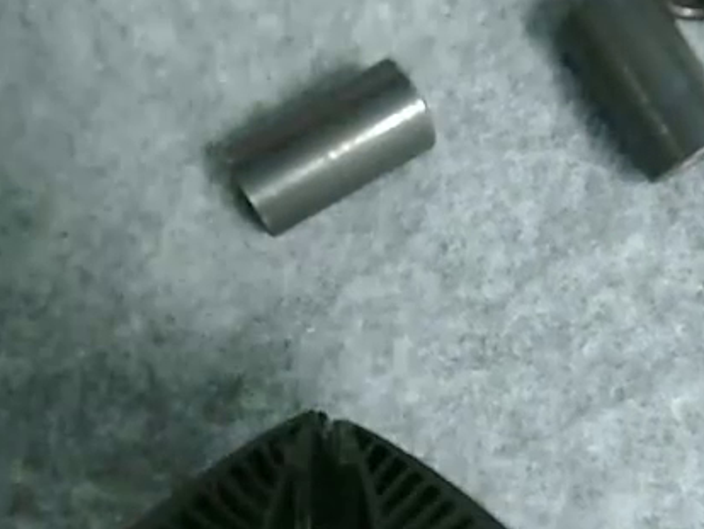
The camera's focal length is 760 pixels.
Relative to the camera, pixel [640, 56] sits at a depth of 13.0 centimetres.
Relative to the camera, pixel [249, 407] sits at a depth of 13.4 centimetres.
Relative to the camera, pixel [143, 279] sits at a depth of 13.8 centimetres.
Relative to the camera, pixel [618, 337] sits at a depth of 13.6 centimetres.
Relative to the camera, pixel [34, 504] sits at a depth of 13.2 centimetres.
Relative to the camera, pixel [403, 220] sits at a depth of 14.0 centimetres.
